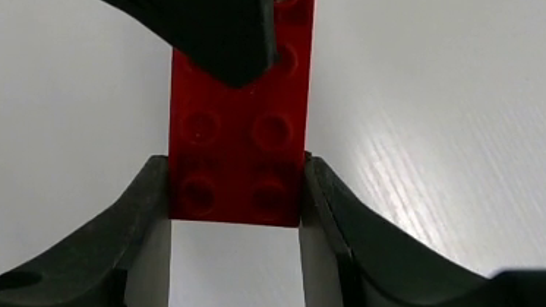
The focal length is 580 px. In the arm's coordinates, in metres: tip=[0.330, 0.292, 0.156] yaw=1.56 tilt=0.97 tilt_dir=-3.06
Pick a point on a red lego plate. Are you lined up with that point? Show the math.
Red lego plate: pixel (242, 113)
Where the gripper would land if lowered vertically: (238, 171)
Offset right in the picture ≈ 0.004 m
Offset up in the picture ≈ 0.013 m
Picture right, in the arm's axes = (cos(yaw), sin(yaw)) = (cos(1.56), sin(1.56)) = (0.011, 1.000)
Picture up, in the arm's axes = (-sin(yaw), cos(yaw)) = (-1.000, 0.011)
Move = offset right × picture right + offset up × picture up = 0.004 × (0.011, 1.000) + 0.013 × (-1.000, 0.011) = (-0.013, 0.004) m
Goal = tip + move = (0.330, 0.292) + (-0.013, 0.004) = (0.317, 0.296) m
Distance to move = √((-0.013)² + 0.004²) = 0.014 m
Lined up (within 0.02 m)? 0.014 < 0.02, so yes
